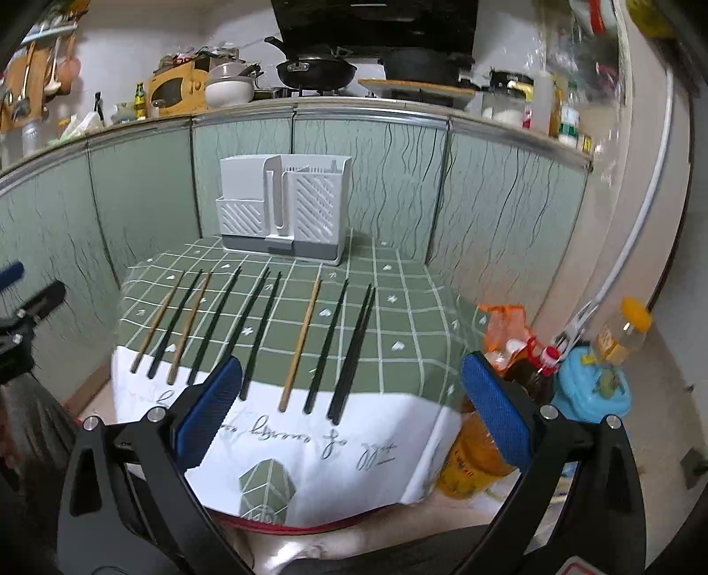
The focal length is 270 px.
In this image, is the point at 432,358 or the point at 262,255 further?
the point at 262,255

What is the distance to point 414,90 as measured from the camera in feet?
2.438

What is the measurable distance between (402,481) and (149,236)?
3.300 feet

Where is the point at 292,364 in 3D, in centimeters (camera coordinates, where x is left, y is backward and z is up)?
(6.6, -29.3, -9.3)

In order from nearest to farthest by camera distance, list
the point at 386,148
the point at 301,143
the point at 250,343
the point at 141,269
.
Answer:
the point at 250,343
the point at 141,269
the point at 386,148
the point at 301,143

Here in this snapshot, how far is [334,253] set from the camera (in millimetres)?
475

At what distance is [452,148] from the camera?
613 mm

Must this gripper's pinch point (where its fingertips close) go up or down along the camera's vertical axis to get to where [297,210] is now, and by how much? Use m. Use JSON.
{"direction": "up", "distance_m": 0.157}

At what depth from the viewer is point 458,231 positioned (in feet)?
2.375

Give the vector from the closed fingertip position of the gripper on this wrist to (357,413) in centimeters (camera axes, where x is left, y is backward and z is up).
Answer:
(-0.5, -12.0, -9.4)

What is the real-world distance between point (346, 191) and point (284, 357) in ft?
0.953

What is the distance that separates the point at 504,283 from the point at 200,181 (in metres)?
1.148

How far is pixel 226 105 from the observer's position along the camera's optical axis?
724 mm

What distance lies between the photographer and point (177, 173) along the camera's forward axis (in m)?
0.808

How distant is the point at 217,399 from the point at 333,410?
190 millimetres

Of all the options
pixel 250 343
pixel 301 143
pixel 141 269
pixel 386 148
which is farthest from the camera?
pixel 301 143

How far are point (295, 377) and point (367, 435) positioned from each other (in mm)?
101

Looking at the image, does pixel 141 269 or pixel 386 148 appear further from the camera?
pixel 386 148

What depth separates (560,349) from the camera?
0.590m

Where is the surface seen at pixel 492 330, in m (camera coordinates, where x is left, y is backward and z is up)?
(-0.406, -0.702, -0.138)

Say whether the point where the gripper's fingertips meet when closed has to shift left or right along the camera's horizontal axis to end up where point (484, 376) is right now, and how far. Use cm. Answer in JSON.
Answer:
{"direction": "right", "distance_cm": 5.0}

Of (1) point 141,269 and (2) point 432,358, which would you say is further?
(1) point 141,269

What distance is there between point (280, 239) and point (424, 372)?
331 mm

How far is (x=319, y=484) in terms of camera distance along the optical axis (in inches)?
7.42

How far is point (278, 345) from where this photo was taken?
0.319 metres

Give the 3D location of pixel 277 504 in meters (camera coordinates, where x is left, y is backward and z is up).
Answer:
(0.060, -0.160, -0.181)

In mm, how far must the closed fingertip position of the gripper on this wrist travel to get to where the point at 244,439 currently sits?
168
